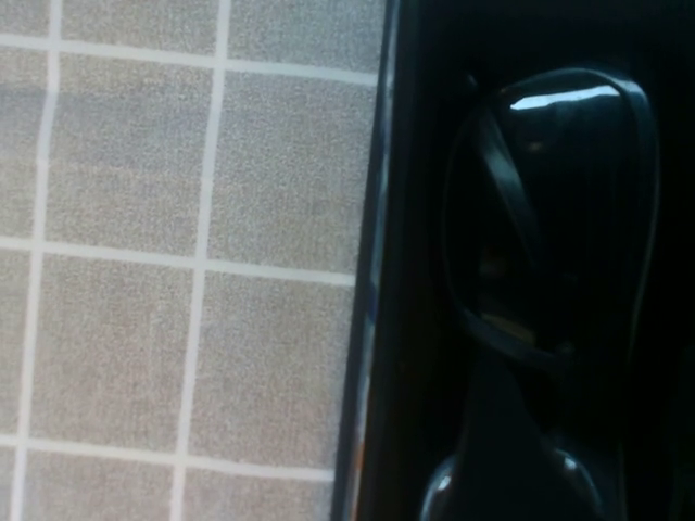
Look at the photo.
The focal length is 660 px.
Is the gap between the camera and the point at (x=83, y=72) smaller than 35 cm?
yes
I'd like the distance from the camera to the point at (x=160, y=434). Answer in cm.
15.9
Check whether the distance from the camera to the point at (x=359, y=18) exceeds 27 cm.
no
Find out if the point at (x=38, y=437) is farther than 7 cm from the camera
yes
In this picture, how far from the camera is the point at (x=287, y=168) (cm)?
15.5
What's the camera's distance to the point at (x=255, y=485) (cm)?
15.9
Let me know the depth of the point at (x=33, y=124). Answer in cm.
15.6
